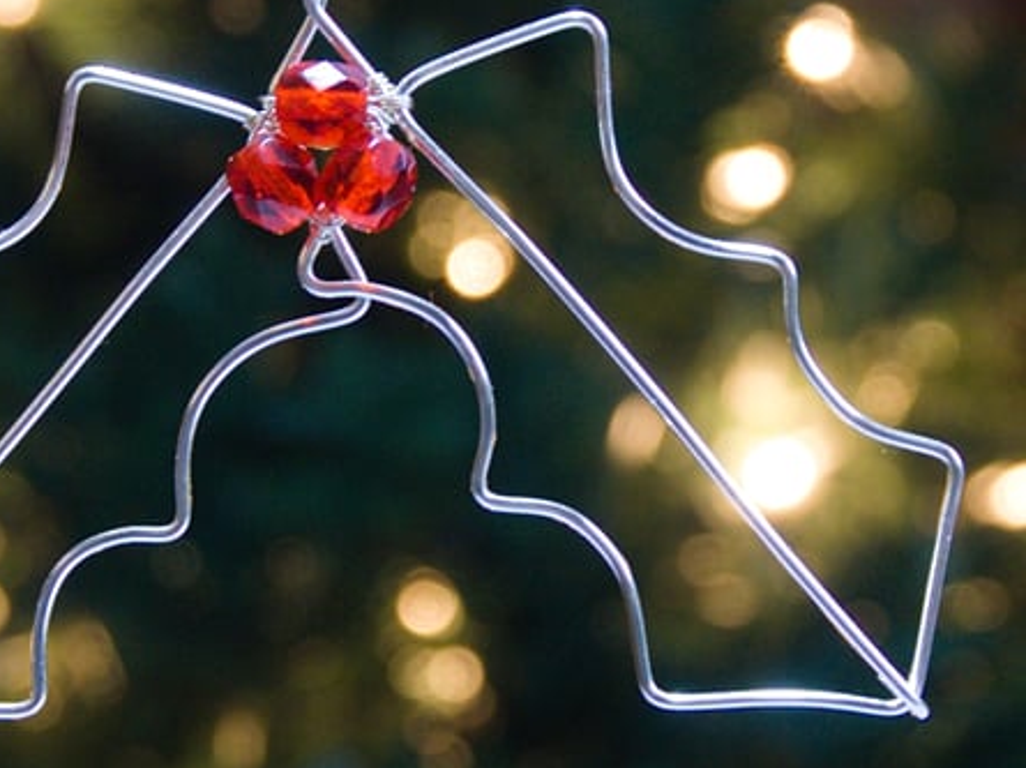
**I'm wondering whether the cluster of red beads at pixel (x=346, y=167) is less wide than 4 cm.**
Yes

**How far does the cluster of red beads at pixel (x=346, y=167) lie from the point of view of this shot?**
Roughly 25.3 cm from the viewpoint.

